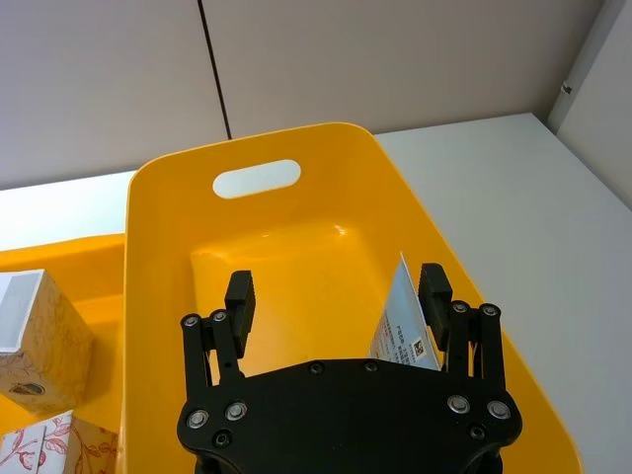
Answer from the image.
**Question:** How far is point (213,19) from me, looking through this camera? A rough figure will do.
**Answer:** Approx. 34cm

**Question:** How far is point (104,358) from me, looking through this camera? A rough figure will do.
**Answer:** Approx. 32cm

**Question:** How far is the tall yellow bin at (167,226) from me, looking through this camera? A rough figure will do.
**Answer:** Approx. 33cm

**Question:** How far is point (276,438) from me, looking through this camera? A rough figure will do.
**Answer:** Approx. 10cm

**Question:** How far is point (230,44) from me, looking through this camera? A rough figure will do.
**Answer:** Approx. 37cm

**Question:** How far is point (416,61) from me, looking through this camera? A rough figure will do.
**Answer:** Approx. 45cm

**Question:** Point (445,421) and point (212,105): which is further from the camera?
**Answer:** Point (212,105)

